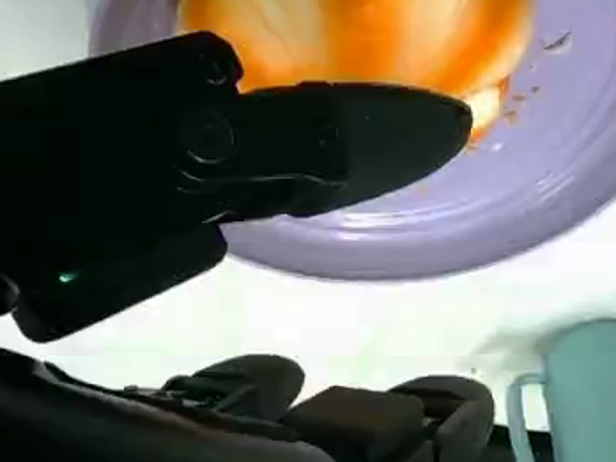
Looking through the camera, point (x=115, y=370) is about 41.0 centimetres away.
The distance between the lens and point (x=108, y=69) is 8.3 centimetres.
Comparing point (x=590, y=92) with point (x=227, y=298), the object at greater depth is point (x=227, y=298).
